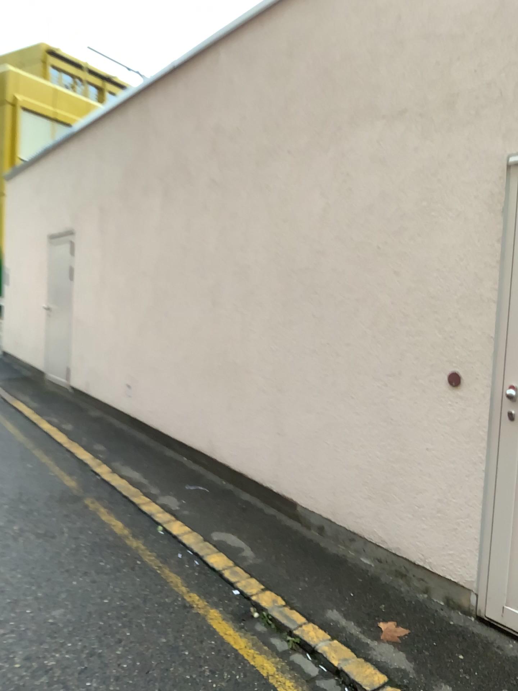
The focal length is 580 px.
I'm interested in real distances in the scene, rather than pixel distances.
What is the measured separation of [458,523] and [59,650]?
6.03 ft

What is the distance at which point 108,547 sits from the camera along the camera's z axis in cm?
328

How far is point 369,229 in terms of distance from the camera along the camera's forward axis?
3234 millimetres

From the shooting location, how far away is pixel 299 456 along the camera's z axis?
12.2 feet

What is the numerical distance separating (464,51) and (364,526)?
2.50m

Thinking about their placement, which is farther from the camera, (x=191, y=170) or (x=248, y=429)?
(x=191, y=170)

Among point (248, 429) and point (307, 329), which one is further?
point (248, 429)

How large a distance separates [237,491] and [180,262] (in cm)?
194

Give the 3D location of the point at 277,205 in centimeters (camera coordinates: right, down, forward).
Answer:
(13, -90, 391)

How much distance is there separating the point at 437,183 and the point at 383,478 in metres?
1.56

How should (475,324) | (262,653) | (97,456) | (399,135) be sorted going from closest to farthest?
1. (262,653)
2. (475,324)
3. (399,135)
4. (97,456)

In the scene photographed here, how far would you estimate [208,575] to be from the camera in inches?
120

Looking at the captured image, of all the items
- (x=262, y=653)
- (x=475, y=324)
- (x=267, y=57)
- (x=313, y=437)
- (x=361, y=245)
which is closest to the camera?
(x=262, y=653)

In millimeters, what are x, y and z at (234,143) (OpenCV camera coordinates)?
(-173, -1454, 4320)

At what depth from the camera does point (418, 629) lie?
8.50 ft

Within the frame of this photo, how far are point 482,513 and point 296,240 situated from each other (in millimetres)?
1974

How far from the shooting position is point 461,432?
273 cm

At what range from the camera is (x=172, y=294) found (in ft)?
16.4

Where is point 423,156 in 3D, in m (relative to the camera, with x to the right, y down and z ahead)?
(0.84, -0.92, 2.94)

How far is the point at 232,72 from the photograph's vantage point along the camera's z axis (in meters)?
4.40

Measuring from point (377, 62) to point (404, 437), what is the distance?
81.2 inches

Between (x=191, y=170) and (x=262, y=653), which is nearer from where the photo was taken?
(x=262, y=653)

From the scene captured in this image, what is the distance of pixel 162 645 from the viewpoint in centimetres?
244
